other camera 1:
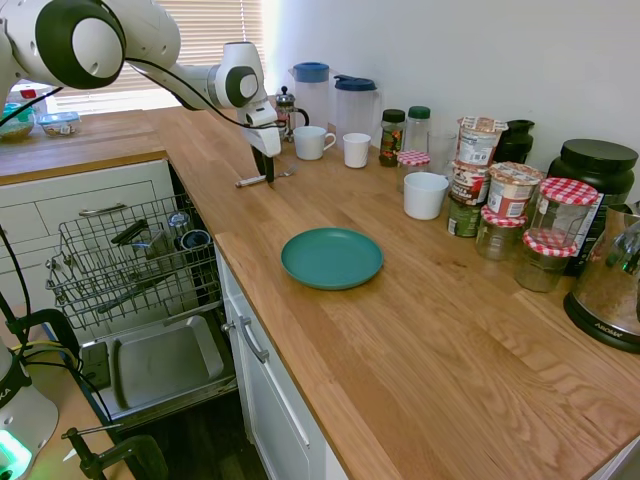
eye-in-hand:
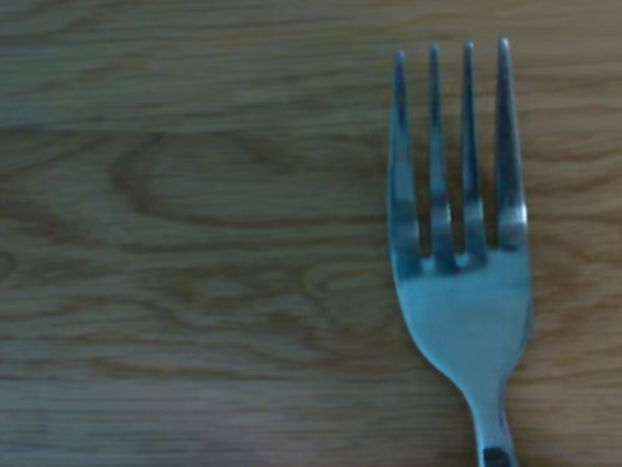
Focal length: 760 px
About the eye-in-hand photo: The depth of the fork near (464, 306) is 6 inches.
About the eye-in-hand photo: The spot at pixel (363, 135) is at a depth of 6 inches.
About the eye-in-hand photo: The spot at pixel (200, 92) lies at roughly 6 inches from the camera.
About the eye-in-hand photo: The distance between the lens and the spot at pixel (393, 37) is 6 inches.
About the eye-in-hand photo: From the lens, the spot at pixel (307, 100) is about 6 inches away.
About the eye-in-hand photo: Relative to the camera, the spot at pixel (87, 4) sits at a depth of 7 inches.
